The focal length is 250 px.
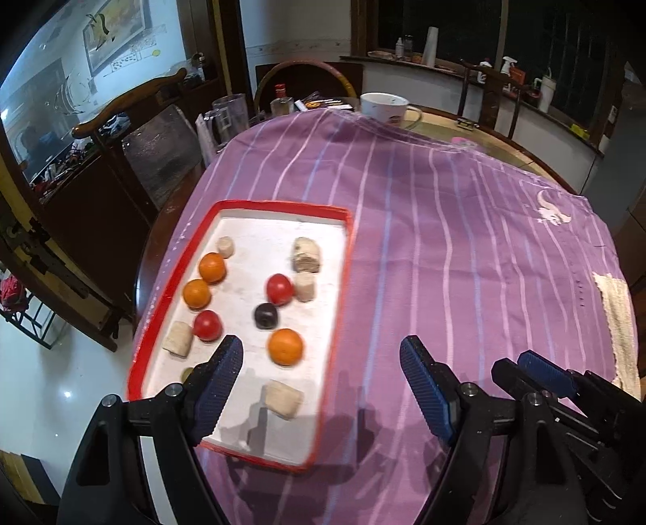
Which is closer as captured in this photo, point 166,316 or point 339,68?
point 166,316

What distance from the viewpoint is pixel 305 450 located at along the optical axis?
0.599 ft

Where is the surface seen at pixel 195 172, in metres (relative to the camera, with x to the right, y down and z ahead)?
(-0.309, -0.240, 0.514)

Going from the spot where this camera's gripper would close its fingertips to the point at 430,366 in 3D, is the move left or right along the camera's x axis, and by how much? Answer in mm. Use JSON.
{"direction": "right", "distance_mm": 43}

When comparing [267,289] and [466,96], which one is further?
[466,96]

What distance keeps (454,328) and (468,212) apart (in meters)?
0.21

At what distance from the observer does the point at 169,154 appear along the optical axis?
1.842ft

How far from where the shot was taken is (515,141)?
1.04m

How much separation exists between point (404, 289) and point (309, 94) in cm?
172.1

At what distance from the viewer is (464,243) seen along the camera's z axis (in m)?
0.31

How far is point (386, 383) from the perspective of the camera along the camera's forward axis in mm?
217

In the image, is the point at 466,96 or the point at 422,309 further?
the point at 466,96

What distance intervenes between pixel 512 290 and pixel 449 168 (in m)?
0.27

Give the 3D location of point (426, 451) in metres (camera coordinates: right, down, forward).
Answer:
(0.099, 0.170, 0.174)

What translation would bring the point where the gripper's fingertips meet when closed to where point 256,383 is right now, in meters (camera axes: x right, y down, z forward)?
(-0.064, 0.075, 0.089)

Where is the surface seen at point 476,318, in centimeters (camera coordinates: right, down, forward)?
(18.3, 5.6, 25.0)

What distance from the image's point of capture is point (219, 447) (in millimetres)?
167

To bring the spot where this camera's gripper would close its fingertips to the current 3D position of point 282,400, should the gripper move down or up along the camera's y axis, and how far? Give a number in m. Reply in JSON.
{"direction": "down", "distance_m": 0.075}

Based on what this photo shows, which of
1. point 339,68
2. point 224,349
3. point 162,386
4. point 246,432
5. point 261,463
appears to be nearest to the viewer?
point 224,349

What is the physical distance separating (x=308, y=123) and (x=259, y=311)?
369 millimetres

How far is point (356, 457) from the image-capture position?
17.7cm

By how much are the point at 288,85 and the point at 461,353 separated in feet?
6.19

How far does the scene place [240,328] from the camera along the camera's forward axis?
0.25m

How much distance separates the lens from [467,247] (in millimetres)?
306

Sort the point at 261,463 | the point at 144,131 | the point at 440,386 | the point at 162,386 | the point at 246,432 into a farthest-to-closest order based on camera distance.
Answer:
the point at 144,131 > the point at 162,386 > the point at 246,432 > the point at 261,463 > the point at 440,386

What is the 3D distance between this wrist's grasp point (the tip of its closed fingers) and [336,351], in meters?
0.12

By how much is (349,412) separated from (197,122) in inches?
19.08
